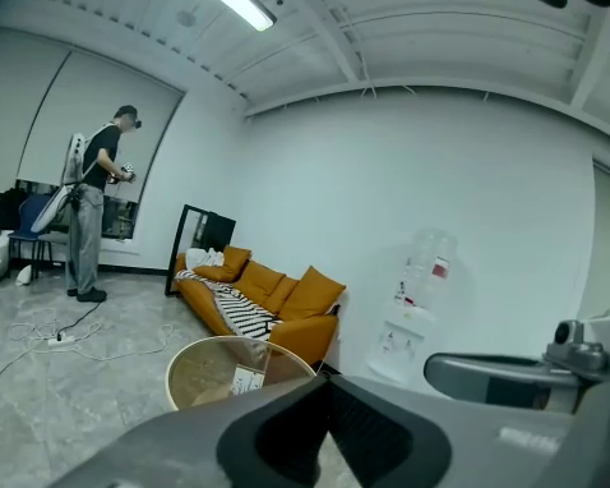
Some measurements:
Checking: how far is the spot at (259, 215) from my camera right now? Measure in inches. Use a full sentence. The distance from the camera to the spot at (259, 215) is 85.4 inches.
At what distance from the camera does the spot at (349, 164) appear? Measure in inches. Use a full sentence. The spot at (349, 164) lies at roughly 63.9 inches from the camera.
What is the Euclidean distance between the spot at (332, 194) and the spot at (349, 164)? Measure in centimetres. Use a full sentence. The spot at (332, 194) and the spot at (349, 164) are 30.9 centimetres apart.
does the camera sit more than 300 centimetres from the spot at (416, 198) no
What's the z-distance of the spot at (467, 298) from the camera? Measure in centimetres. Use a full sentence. Along the camera's viewing axis, the spot at (467, 298) is 90.3 centimetres out.
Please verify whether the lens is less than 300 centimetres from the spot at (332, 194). yes
